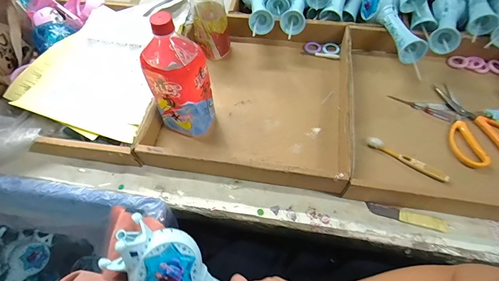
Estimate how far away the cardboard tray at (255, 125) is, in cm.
57.7
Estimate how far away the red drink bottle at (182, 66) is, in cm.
48.0
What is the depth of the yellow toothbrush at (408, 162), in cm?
50.8
